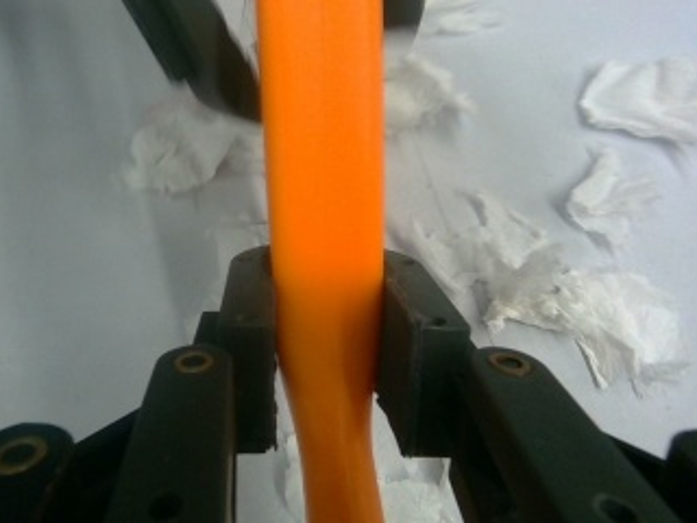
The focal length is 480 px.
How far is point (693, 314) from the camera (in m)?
0.198
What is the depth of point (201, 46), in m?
0.109
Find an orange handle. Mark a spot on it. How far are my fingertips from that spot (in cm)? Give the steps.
Where the fingertips would meet: at (317, 288), depth: about 11.2 cm
Orange handle: at (321, 164), depth: about 8.2 cm
Forward = object depth - fingertip depth = 8.2 - 11.2 = -3.0 cm
Right of the fingertips: about -0.2 cm
Down from the fingertips: about -2.3 cm
Straight-line distance = sqrt(forward^2 + right^2 + down^2) = sqrt((-3.0)^2 + (-0.2)^2 + (-2.3)^2) = 3.8 cm
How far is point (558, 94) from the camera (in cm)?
22.9
